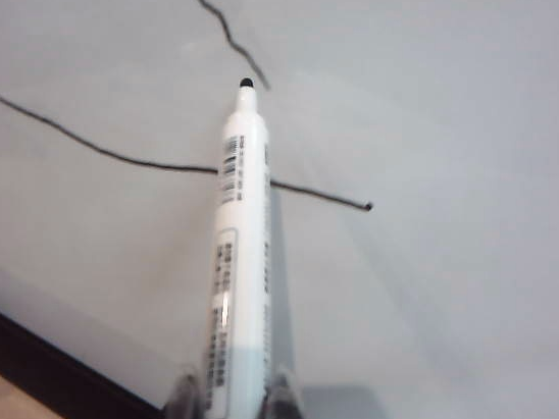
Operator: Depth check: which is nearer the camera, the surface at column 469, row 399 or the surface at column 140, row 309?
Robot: surface at column 469, row 399
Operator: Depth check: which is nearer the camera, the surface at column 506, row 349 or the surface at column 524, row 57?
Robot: surface at column 524, row 57
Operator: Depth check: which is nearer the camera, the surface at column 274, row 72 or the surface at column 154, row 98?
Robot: surface at column 274, row 72
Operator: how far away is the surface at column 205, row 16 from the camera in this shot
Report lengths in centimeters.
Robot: 17.2
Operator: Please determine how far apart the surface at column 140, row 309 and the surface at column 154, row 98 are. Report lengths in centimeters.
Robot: 13.6
